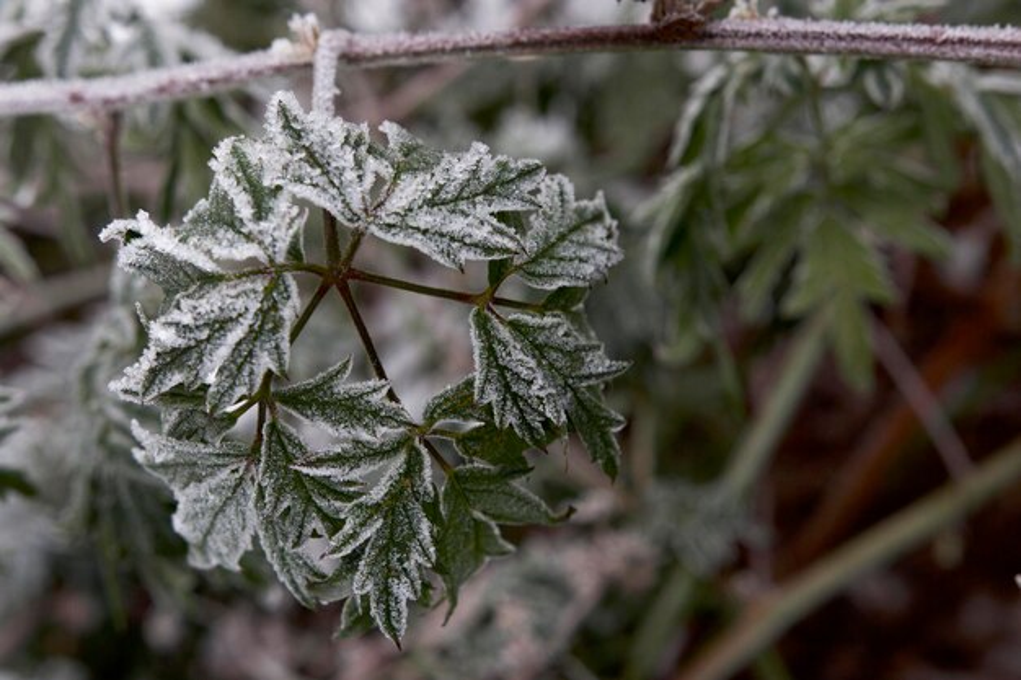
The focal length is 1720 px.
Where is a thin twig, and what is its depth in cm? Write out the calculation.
Location: (922, 401)
Endpoints: (875, 326), (966, 472)
Apparent size = sqrt((966 - 875)^2 + (472 - 326)^2) = 172 px
Actual size ≈ 6.5 cm
Distance = focal length * actual size / apparent size = 1720 * 6.5 / 172 = 65.0 cm
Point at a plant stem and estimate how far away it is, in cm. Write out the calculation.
Location: (379, 366)
Endpoints: (336, 282), (447, 475)
Apparent size = sqrt((447 - 336)^2 + (475 - 282)^2) = 223 px
Actual size ≈ 4.1 cm
Distance = focal length * actual size / apparent size = 1720 * 4.1 / 223 = 31.6 cm
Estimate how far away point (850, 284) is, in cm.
47.0
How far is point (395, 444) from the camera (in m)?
0.315
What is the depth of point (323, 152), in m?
0.303
